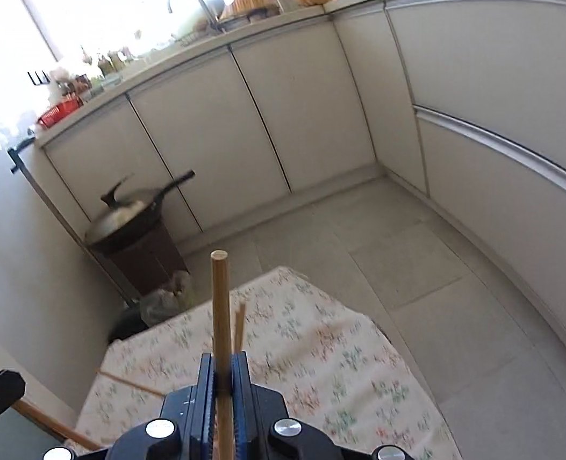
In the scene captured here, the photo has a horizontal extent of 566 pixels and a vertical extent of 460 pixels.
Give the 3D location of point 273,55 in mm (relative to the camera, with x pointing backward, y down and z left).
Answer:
(-1095, -642, 7)

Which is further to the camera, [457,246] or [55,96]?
[55,96]

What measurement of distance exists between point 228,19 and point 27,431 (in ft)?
4.990

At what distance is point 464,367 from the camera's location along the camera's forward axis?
631 mm

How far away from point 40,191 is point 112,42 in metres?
1.104

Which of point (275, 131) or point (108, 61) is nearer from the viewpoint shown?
point (275, 131)

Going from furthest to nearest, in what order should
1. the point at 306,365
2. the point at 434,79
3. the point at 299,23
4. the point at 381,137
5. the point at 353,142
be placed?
the point at 353,142 > the point at 381,137 > the point at 299,23 > the point at 434,79 > the point at 306,365

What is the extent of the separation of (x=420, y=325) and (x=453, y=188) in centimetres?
40.4

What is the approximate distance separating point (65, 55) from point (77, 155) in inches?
33.88

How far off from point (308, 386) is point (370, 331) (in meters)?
0.134

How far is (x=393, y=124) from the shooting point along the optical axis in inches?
42.84

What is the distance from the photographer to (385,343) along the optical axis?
47.4 centimetres

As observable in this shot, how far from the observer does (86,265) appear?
3.462ft

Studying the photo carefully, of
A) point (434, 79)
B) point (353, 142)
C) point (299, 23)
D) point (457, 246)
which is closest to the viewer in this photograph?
point (434, 79)

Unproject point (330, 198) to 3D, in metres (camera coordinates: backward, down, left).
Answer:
(-1.435, -0.141, -0.207)

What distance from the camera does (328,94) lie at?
1.206m

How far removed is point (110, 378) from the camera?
560 millimetres

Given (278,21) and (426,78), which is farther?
(278,21)

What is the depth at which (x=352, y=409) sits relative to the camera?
0.395 meters

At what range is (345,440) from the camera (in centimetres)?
35.9

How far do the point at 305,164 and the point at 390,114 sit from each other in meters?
0.414

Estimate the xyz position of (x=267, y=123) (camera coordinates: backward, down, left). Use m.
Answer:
(-1.217, -0.404, 0.048)

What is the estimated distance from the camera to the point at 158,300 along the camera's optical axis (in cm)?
93.3
